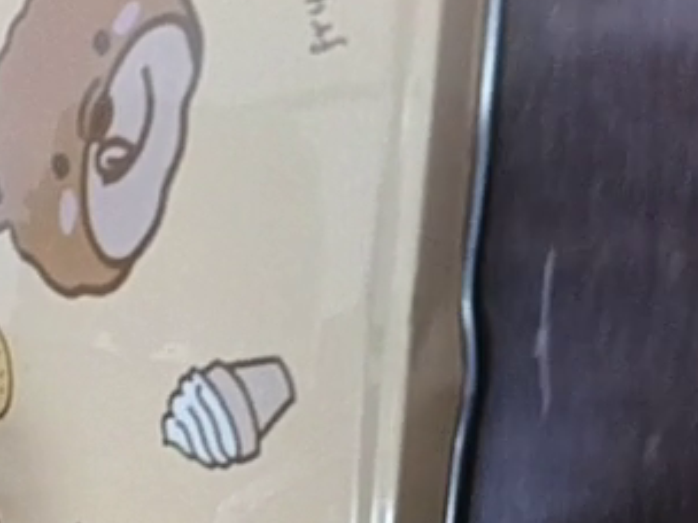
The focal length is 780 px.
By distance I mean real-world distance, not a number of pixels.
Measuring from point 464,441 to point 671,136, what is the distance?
0.142 feet

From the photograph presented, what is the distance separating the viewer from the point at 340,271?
85 mm

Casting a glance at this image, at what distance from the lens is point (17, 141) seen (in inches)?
4.42

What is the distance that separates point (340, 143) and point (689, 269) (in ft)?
0.13

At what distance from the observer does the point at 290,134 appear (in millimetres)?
87

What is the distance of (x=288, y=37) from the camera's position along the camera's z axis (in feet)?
0.28

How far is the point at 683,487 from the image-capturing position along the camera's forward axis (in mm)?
80

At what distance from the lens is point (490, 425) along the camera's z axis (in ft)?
0.30

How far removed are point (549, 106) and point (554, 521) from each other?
49 millimetres

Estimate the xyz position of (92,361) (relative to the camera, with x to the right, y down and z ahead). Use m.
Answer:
(-0.036, 0.014, 0.106)

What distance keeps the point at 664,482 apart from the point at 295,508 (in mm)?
44

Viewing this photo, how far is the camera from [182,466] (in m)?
0.10

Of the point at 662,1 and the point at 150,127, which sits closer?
the point at 662,1

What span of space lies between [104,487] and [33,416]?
1.8cm

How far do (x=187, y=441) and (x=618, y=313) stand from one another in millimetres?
56

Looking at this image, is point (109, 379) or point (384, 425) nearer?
point (384, 425)

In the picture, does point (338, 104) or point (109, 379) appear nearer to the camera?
point (338, 104)

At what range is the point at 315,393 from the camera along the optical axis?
88mm

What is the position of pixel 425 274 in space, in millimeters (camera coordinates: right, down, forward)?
(8, 1, 83)

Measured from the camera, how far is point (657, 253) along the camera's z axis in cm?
8.0

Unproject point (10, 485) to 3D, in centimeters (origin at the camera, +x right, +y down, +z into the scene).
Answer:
(-5.8, 3.7, 12.1)
